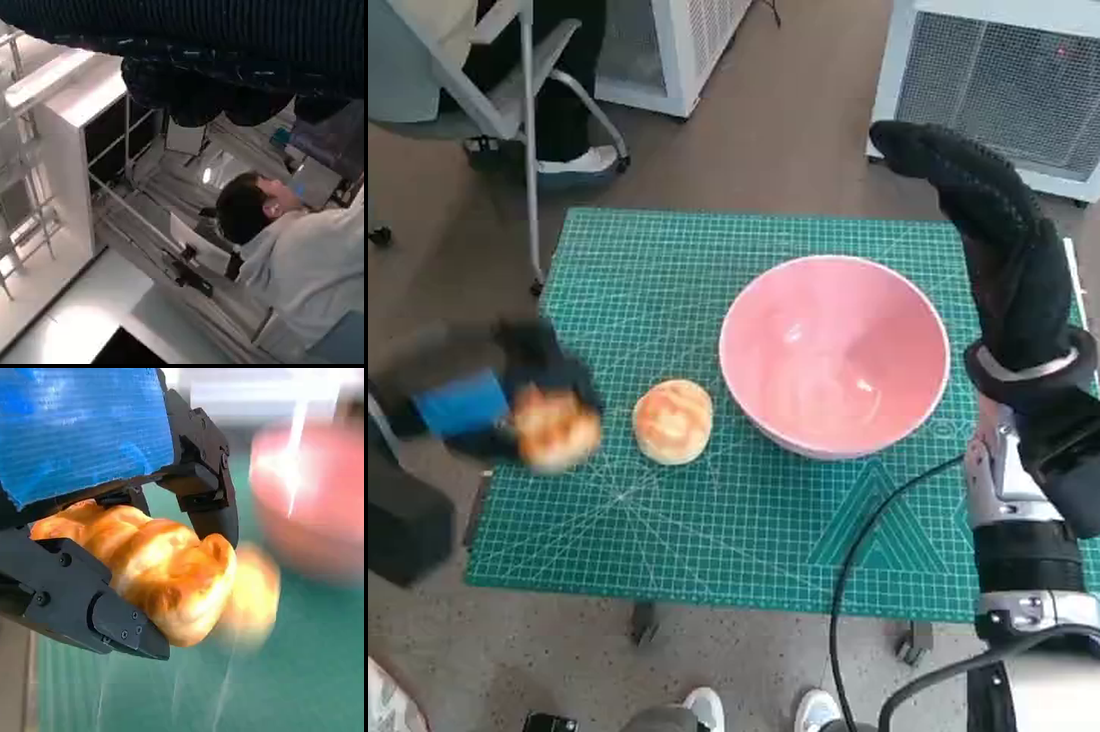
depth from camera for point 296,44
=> about 6.8 centimetres
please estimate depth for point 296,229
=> about 106.9 centimetres
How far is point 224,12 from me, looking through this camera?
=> about 7.0 centimetres
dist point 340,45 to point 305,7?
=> about 0.8 centimetres
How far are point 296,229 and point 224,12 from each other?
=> about 104.2 centimetres
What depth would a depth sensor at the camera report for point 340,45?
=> about 6.5 centimetres
